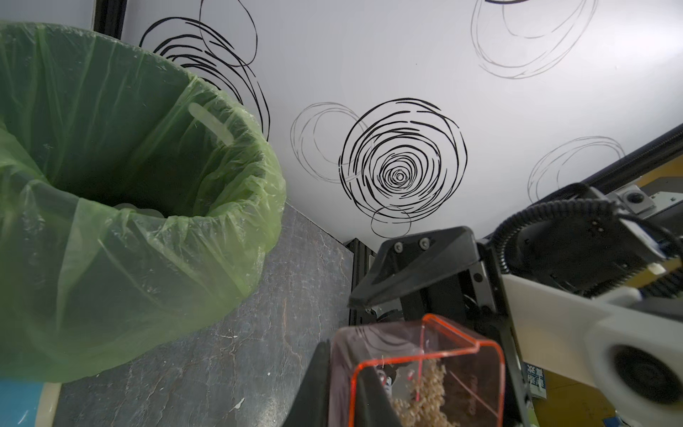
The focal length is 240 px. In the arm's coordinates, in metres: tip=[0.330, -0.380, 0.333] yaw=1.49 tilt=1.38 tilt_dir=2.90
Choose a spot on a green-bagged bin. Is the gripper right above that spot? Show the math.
Green-bagged bin: pixel (117, 129)
Spot straight below the gripper: (339, 350)
Gap right in the picture ≈ -0.186 m
Gap up in the picture ≈ 0.221 m
Picture right, in the arm's axes = (cos(yaw), sin(yaw)) = (cos(1.49), sin(1.49)) = (0.081, 0.997)
Picture up, in the arm's axes = (-sin(yaw), cos(yaw)) = (-0.997, 0.081)
Move = gap right × picture right + gap up × picture up = -0.186 × (0.081, 0.997) + 0.221 × (-0.997, 0.081) = (-0.235, -0.168) m
Goal = tip + move = (0.330, -0.380) + (-0.235, -0.168) = (0.095, -0.548) m
Length of the move = √((-0.235)² + (-0.168)²) = 0.289 m
Lined up (within 0.02 m)? 0.289 ≥ 0.02, so no
